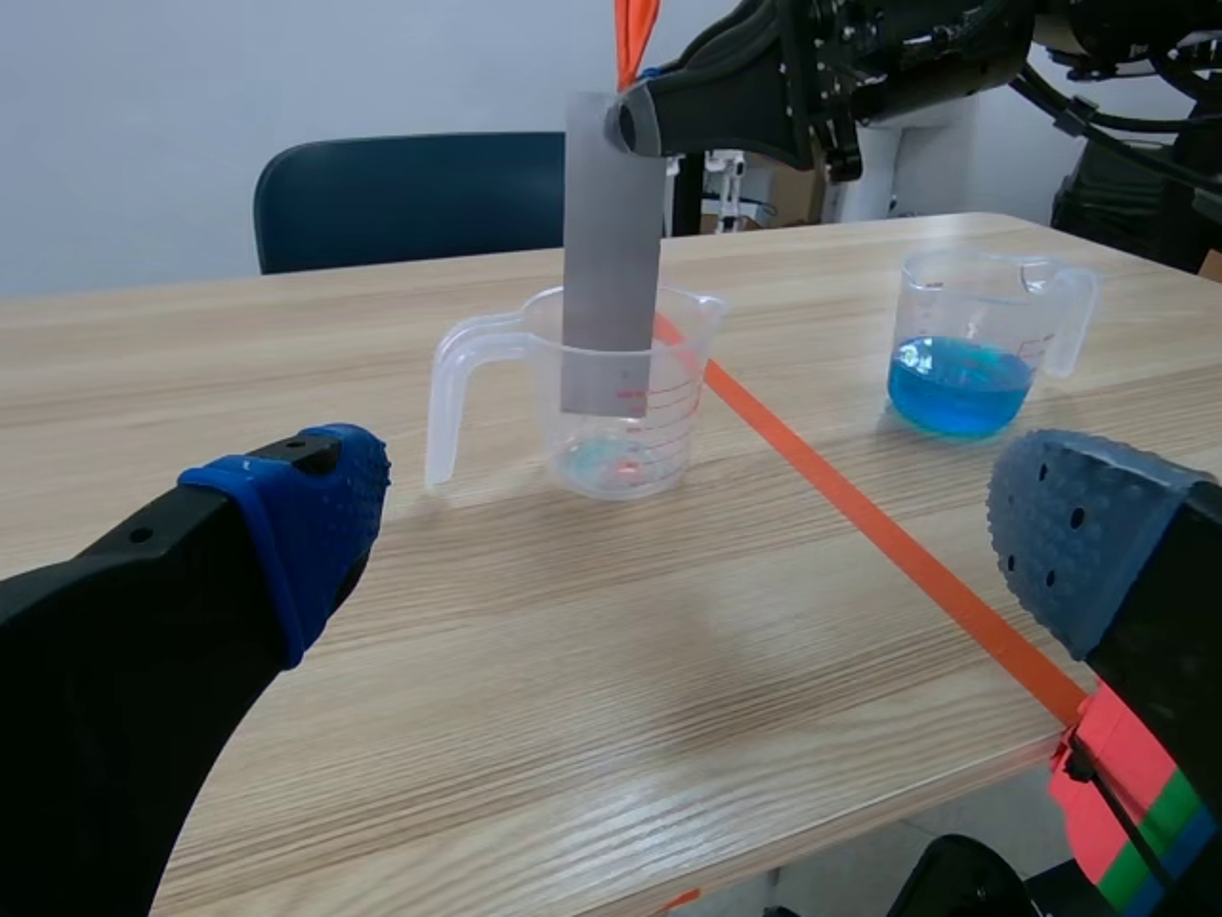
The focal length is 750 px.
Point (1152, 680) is 14.8 cm above the table.
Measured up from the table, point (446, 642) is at 0.0 cm.
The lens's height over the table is 21.6 cm.
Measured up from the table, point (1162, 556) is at 16.3 cm.
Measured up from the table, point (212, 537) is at 16.2 cm.
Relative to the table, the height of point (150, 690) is 15.3 cm.
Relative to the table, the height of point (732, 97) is 18.5 cm.
